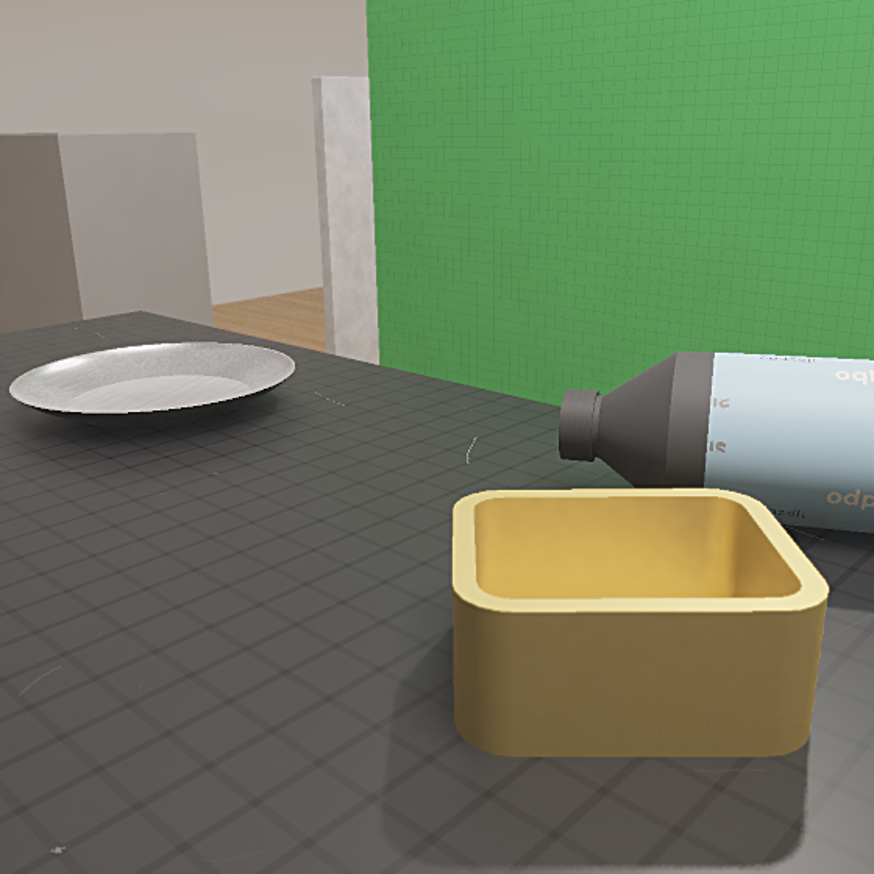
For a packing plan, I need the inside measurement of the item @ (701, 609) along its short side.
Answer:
Around 66 mm
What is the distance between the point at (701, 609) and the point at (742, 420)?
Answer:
Around 135 mm
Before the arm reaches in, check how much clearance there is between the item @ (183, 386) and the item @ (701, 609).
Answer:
Around 225 mm
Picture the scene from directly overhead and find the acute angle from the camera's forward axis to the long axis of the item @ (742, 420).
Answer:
Around 73 deg
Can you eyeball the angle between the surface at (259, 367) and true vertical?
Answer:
Around 61 deg
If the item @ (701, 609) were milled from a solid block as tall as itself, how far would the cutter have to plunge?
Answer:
Around 36 mm
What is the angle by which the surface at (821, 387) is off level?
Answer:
Around 34 deg
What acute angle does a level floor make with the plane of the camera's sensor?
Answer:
Around 71 deg
